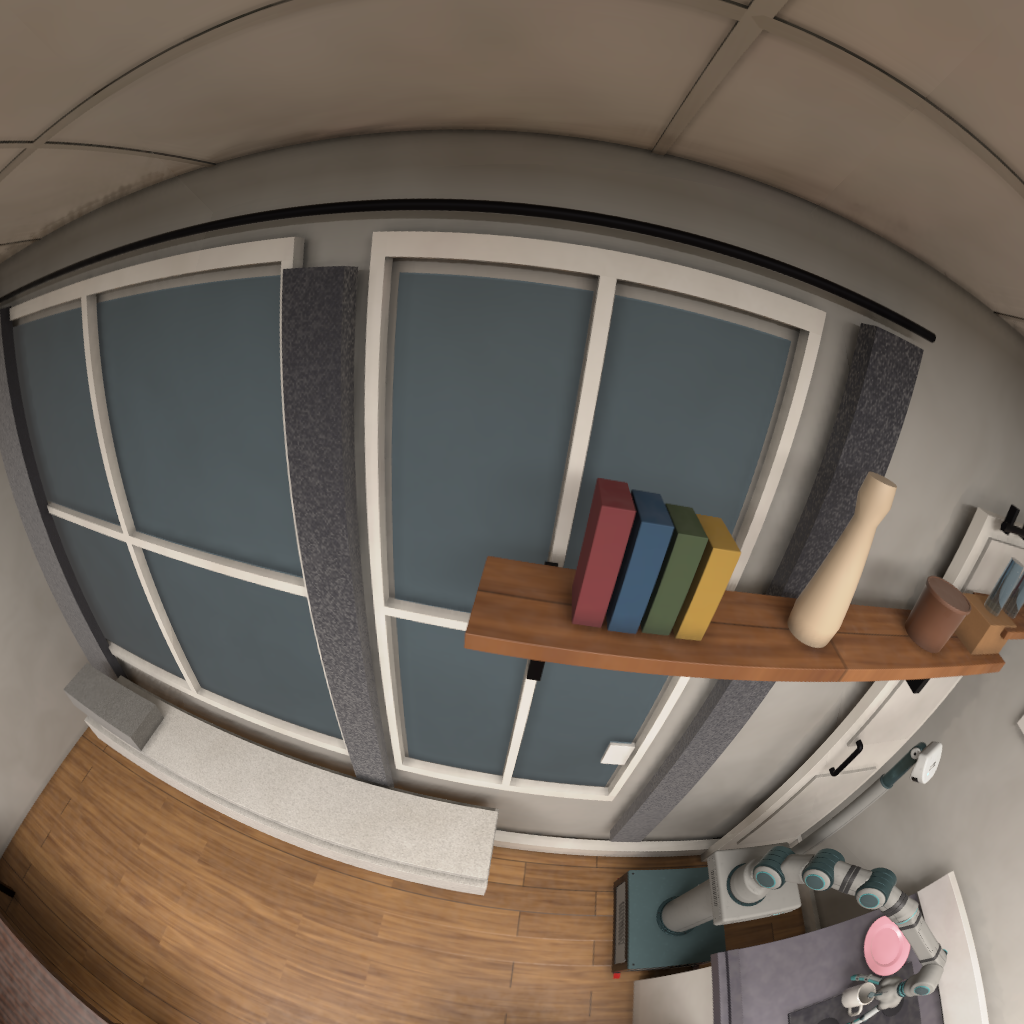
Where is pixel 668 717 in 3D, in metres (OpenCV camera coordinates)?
(0.514, 0.675, 1.286)

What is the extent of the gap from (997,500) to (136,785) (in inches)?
161.70

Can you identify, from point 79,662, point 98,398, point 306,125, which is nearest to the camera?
point 306,125

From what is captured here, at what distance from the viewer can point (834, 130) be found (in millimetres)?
306

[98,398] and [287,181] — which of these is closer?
[287,181]

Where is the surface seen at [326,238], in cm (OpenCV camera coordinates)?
(-38.6, -56.9, 74.4)

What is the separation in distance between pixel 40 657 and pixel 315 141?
114.73 inches

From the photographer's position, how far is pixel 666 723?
1.302 m

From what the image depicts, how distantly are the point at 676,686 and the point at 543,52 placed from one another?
1.401m

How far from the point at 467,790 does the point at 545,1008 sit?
118.7 centimetres

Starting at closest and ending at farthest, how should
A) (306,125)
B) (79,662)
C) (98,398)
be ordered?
(306,125) → (98,398) → (79,662)

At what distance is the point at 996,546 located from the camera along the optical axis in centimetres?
71.0

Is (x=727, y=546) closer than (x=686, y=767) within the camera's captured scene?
Yes

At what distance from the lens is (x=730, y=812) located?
5.368 feet

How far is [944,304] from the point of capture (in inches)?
23.77

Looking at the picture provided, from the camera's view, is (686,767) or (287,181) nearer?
(287,181)

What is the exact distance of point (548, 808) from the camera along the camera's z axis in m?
1.677

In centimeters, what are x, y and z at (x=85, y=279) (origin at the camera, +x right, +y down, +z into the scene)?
(-133.6, -72.8, 78.1)

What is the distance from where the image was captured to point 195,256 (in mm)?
719

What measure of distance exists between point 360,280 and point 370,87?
0.409 metres

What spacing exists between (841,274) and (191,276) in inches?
58.69

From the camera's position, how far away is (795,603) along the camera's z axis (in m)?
0.727

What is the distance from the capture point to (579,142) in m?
0.616
